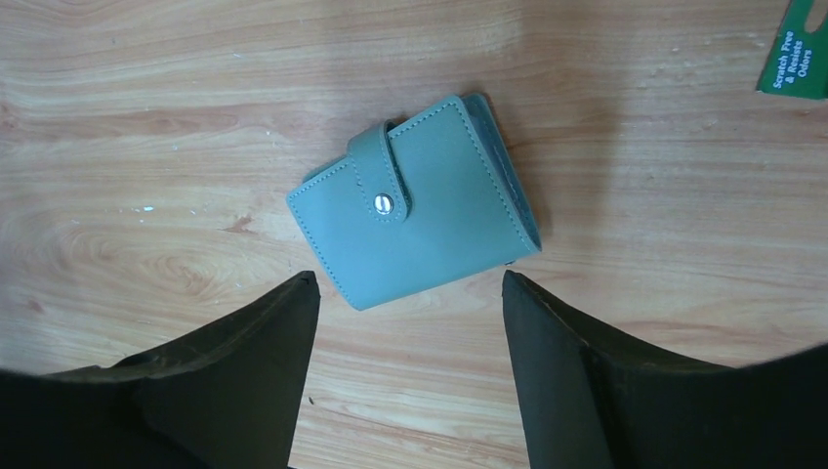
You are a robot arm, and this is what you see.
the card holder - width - 11 centimeters
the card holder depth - 19 centimeters
